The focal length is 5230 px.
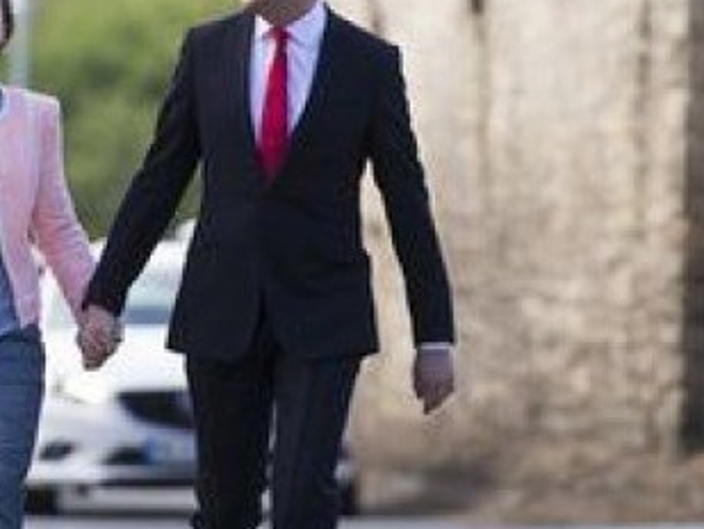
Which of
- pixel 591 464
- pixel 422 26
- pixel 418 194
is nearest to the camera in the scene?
pixel 418 194

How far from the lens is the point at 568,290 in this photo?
32.7 meters

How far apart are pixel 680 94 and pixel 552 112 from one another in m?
3.17

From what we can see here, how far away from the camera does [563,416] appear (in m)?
32.6

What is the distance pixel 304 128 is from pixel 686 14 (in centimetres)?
1756

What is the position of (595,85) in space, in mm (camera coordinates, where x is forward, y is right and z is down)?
(31928, 1487, -1091)

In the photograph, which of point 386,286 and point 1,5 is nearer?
point 1,5

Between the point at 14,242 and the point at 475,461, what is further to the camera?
the point at 475,461

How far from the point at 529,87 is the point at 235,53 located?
21414 millimetres

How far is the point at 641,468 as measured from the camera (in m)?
30.2

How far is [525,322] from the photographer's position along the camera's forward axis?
33.9 m

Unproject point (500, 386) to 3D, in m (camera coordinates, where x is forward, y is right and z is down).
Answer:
(34.45, 0.97, 0.80)

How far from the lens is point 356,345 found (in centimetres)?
1236

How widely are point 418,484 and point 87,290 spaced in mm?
21691

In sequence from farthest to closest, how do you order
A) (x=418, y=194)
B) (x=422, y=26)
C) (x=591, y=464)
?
(x=422, y=26) > (x=591, y=464) > (x=418, y=194)

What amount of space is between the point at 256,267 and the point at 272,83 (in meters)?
0.44

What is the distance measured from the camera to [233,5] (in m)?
76.5

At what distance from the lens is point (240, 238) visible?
12326 millimetres

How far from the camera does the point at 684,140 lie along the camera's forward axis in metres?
30.0

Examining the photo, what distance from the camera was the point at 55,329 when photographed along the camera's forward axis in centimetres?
2860

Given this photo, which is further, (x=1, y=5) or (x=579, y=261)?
(x=579, y=261)

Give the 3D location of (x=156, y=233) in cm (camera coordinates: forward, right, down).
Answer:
(1260, -47, -7)

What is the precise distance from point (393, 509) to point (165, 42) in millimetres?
46777
